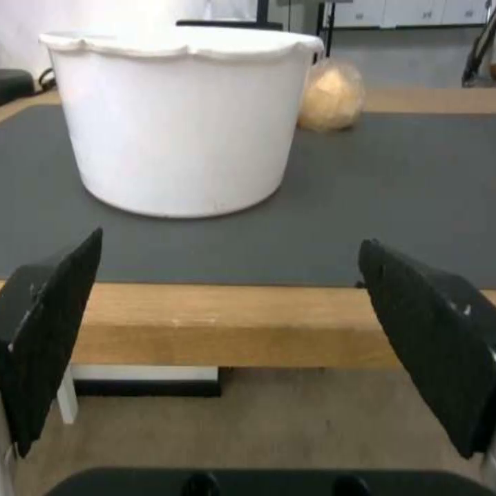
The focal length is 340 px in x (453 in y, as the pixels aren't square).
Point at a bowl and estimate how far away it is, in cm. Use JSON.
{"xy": [180, 117], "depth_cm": 22.3}
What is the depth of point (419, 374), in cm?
9.9
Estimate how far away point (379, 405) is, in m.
1.104
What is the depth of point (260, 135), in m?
0.251
